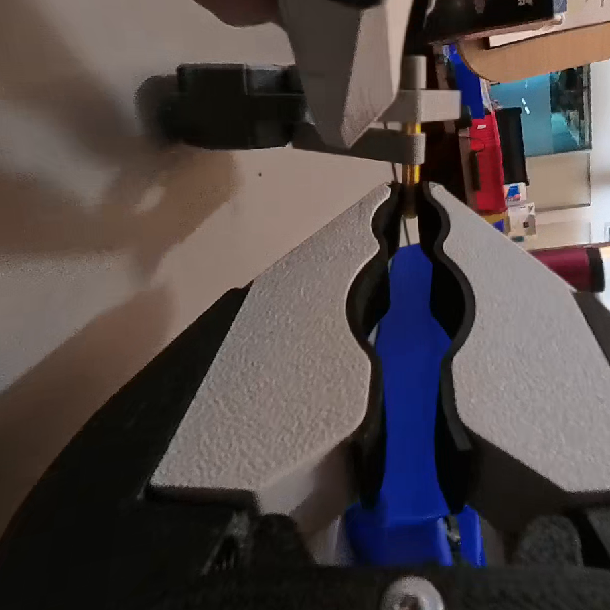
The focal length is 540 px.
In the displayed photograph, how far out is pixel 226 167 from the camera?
0.200 metres

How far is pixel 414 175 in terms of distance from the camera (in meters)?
0.136

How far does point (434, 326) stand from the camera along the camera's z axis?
1.227ft

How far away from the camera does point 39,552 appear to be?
0.224 ft

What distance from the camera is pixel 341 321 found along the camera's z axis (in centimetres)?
8.9

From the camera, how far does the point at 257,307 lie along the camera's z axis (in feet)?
0.310

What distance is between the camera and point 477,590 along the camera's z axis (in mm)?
53
